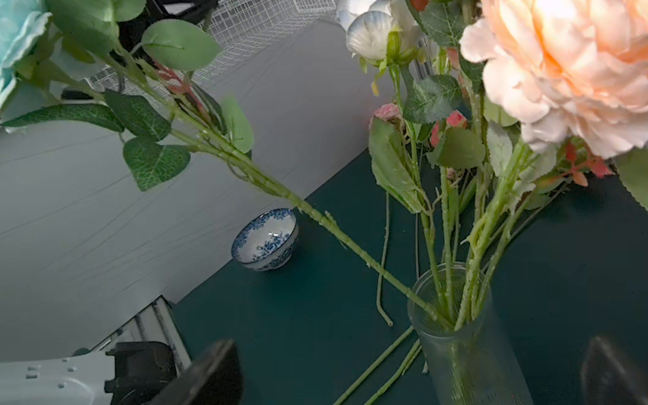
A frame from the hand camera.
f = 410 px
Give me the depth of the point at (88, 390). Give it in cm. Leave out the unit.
47.7

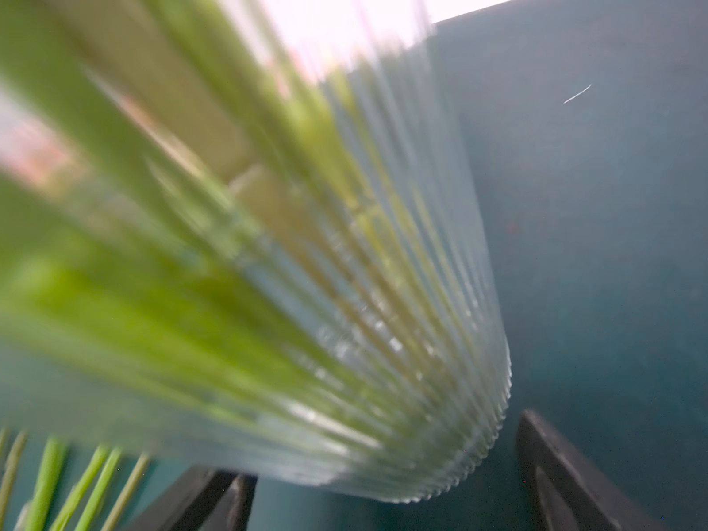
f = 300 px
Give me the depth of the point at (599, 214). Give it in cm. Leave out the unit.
12.9

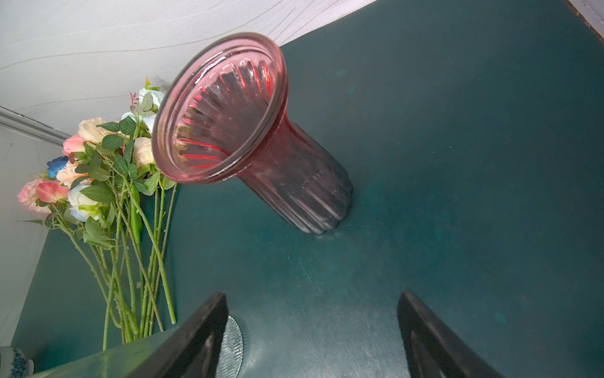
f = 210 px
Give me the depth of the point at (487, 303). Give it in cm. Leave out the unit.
22.0

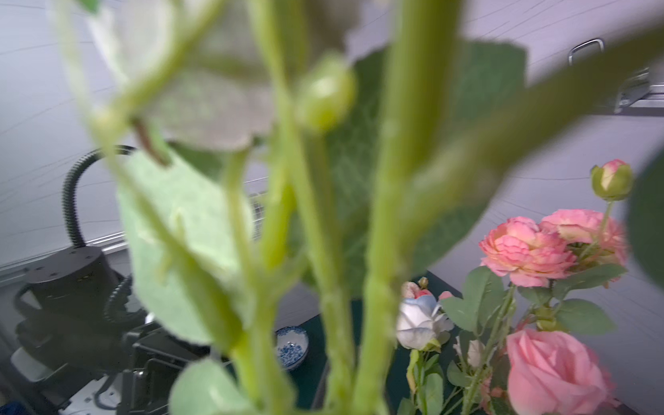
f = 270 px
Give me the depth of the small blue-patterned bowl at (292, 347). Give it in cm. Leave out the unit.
74.8

